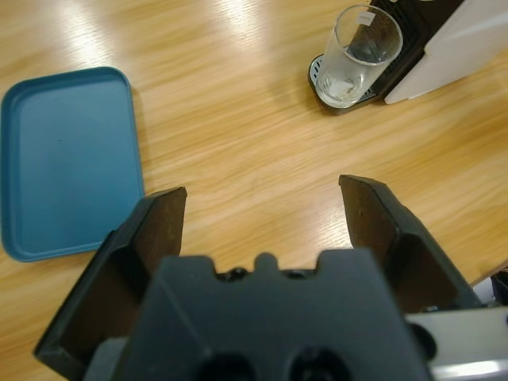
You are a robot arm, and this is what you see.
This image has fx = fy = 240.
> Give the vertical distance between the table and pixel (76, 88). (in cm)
0.0 centimeters
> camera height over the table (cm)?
30.2 centimeters
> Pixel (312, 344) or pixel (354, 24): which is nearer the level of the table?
pixel (354, 24)
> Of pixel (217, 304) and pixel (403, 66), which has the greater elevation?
pixel (217, 304)
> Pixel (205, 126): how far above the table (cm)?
0.0 centimeters
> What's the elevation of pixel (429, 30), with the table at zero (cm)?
12.5 centimeters
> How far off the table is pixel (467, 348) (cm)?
25.7 centimeters
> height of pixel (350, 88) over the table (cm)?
6.2 centimeters
